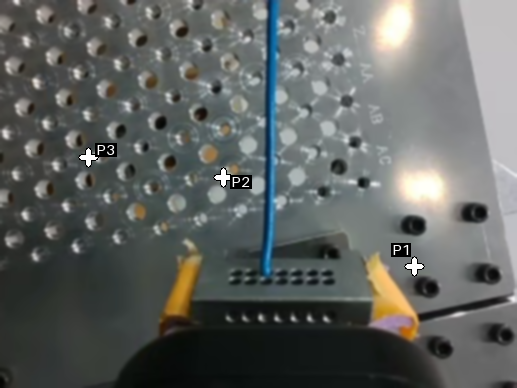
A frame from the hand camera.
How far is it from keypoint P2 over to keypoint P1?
4.0 in
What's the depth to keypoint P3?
9.3 in
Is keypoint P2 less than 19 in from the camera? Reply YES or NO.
YES
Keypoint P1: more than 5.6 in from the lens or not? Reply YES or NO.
YES
